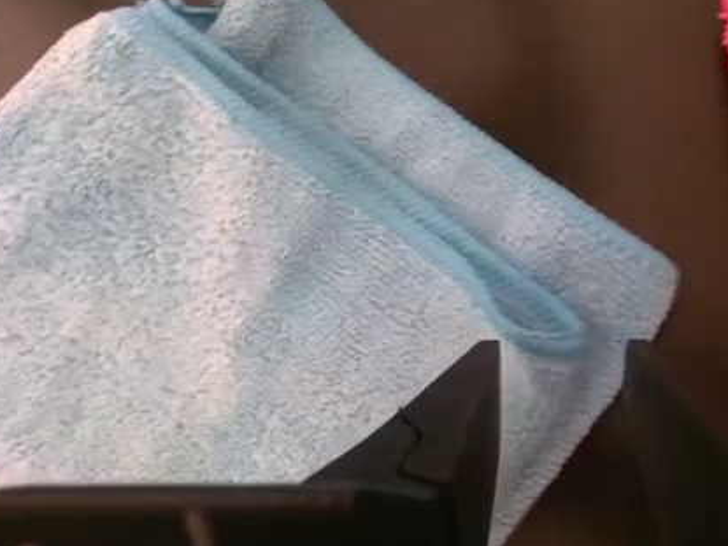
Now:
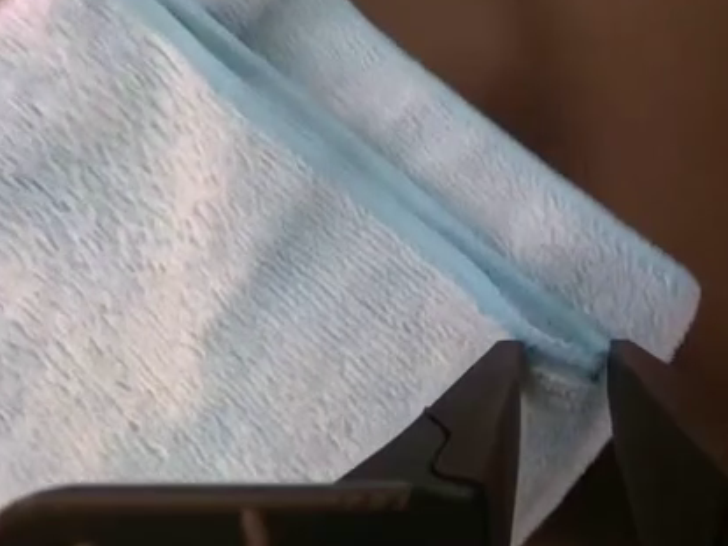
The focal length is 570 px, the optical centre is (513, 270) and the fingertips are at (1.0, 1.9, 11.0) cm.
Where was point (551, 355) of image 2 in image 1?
[539, 339]
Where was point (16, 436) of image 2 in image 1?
[79, 437]
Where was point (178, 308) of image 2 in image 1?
[211, 317]
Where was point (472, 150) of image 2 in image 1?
[467, 158]
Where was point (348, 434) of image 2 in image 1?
[366, 422]
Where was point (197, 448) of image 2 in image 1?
[235, 442]
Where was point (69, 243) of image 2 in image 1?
[113, 265]
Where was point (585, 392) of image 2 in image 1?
[573, 368]
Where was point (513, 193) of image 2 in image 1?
[505, 196]
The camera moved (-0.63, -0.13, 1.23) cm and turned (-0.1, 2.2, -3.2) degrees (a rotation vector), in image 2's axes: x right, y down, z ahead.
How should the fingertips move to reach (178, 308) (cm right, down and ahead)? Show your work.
Match in image 1: (211, 317)
Lens distortion: small
Without the rotation = (211, 317) rotated by (0.1, -2.2, 3.2) degrees = (180, 299)
Parallax in y = 299 - 308 = -9 px, too small to triangulate
Depth ≈ 13.5 cm
Right of the camera = (x - centre x) * depth / focal length = (178 - 513) * 13.5 / 570 = -7.9 cm
Down from the camera = (y - centre y) * depth / focal length = (308 - 270) * 13.5 / 570 = 0.9 cm
Offset = (right, down, depth) - fingertips = (-7.9, 0.9, 13.5) - (1.0, 1.9, 11.0) = (-8.9, -1.0, 2.5) cm
Between the fingers? no
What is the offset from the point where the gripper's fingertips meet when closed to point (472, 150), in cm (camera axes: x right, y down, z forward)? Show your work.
Match in image 1: (467, 158)
Lens distortion: small
Without the rotation = (467, 158) rotated by (0.1, -2.2, 3.2) degrees = (451, 154)
Parallax in x = 451 - 472 = -21 px
Pixels from centre = 451 - 513 = -62 px
Depth = (focal length * move right - pixels from centre * move ahead) / parallax = (570 * (-0.63) - (-62) * 1.23) / (-21) = (-359.1 - (-76.26)) / (-21) = -282.84 / (-21) = 13.5 cm
Right of the camera = (x - centre x) * depth / focal length = (472 - 513) * 13.5 / 570 = -1.0 cm
Down from the camera = (y - centre y) * depth / focal length = (150 - 270) * 13.5 / 570 = -2.8 cm
Offset = (right, down, depth) - fingertips = (-1.0, -2.8, 13.5) - (1.0, 1.9, 11.0) = (-2.0, -4.7, 2.5) cm
Between the fingers? no
